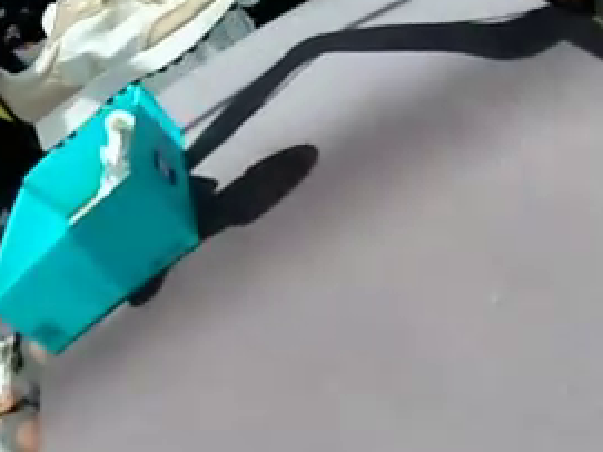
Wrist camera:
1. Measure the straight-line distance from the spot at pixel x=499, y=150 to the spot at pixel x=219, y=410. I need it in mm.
393
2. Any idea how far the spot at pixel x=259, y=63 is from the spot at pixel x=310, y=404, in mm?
741
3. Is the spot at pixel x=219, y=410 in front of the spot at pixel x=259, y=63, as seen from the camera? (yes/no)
yes
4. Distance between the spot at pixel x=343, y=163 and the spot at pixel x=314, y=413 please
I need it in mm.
310
